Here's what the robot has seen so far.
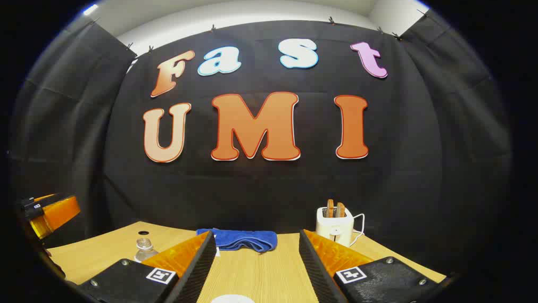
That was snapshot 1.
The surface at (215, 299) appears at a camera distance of 26 centimeters.
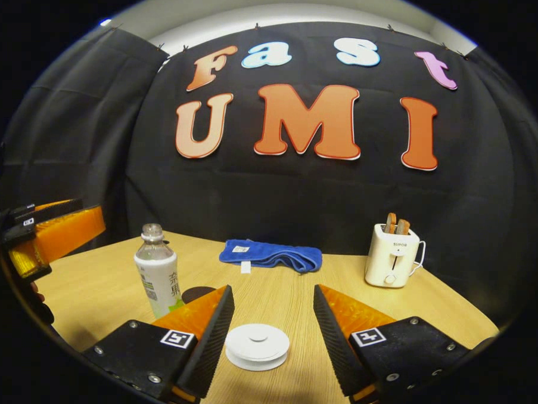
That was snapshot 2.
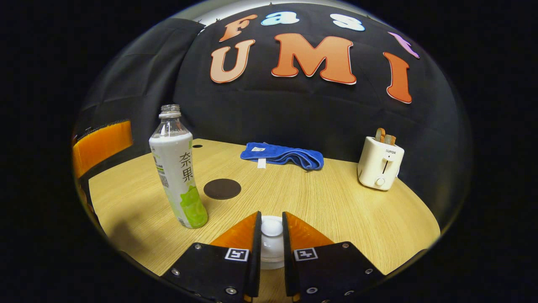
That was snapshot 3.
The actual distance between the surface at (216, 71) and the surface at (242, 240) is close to 86 centimeters.
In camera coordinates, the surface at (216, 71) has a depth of 57 centimeters.
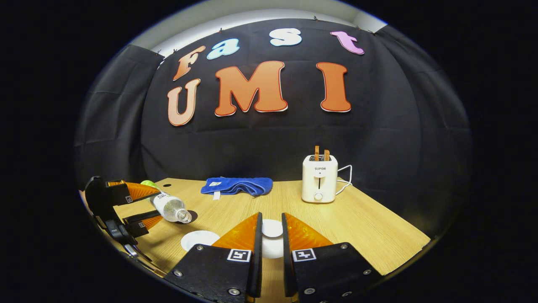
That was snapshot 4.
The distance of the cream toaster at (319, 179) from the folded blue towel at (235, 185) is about 39 centimeters.
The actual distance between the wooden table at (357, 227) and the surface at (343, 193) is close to 27 centimeters.
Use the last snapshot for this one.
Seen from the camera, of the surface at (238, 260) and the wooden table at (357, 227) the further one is the wooden table at (357, 227).
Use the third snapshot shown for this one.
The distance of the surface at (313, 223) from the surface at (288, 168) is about 29 centimeters.
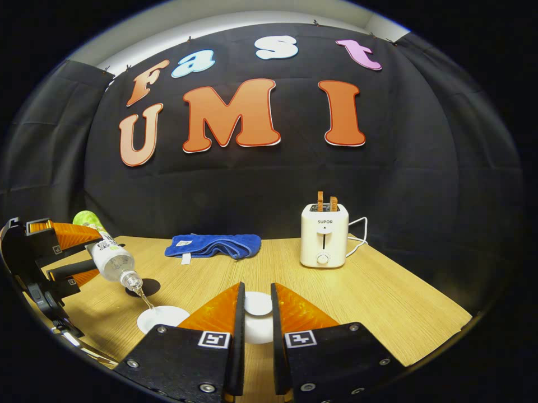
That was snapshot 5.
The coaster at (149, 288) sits 34 centimeters from the camera.
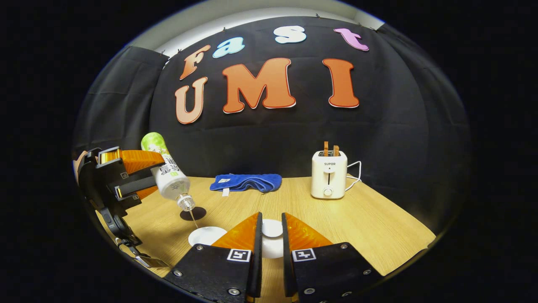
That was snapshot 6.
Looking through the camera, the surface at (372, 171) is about 61 centimeters away.
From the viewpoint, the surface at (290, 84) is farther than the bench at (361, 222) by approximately 25 centimeters.
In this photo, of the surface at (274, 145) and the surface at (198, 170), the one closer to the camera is the surface at (274, 145).
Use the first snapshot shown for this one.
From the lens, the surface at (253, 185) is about 70 centimeters away.
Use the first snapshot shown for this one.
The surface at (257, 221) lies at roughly 70 centimeters from the camera.
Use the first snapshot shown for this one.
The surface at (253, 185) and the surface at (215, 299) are 51 centimeters apart.
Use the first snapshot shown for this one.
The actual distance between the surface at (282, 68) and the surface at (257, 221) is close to 78 centimeters.
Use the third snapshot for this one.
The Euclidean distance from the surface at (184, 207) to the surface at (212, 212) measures 10 centimeters.
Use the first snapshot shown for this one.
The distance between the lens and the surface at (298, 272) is 43 centimeters.
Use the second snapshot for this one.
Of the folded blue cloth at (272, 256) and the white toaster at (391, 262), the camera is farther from the folded blue cloth.
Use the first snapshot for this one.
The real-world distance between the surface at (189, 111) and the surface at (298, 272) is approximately 85 centimeters.
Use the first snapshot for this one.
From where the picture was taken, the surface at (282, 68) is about 72 centimeters away.
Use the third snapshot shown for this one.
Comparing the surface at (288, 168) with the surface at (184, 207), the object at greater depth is the surface at (288, 168).
